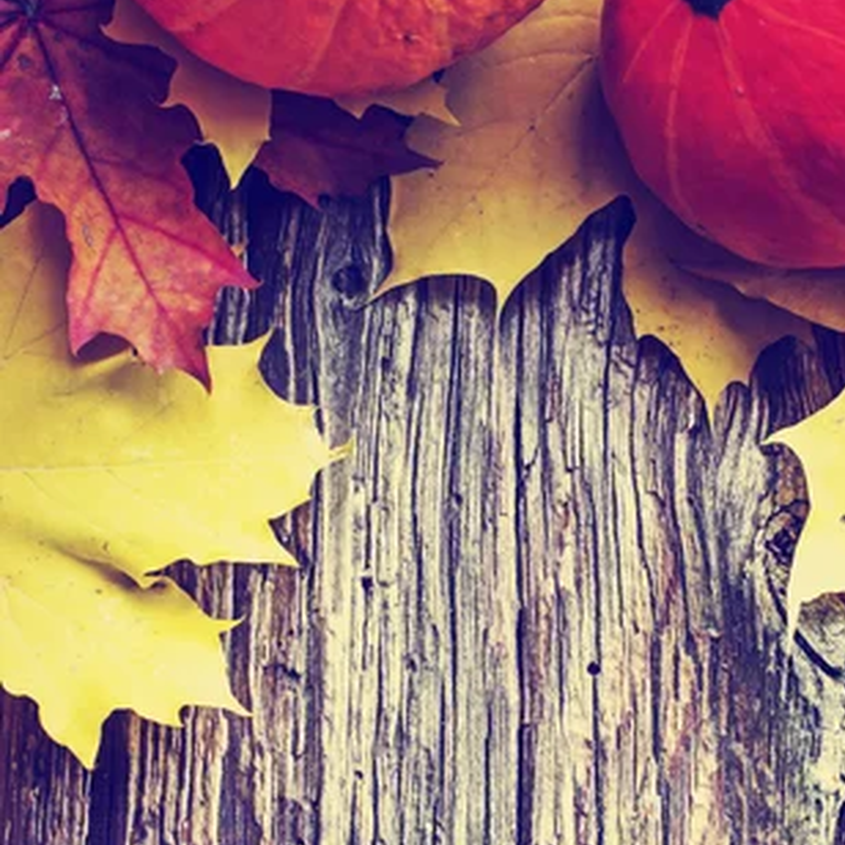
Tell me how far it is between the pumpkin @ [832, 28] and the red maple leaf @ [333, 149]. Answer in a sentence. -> The vector from the pumpkin @ [832, 28] to the red maple leaf @ [333, 149] has a length of 19.0 cm.
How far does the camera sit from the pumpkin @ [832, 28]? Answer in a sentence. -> The depth of the pumpkin @ [832, 28] is 75.0 cm.
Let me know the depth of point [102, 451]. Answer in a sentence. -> The distance between the lens and point [102, 451] is 81.0 cm.
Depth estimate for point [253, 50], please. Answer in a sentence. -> Point [253, 50] has a depth from the camera of 77.0 cm.
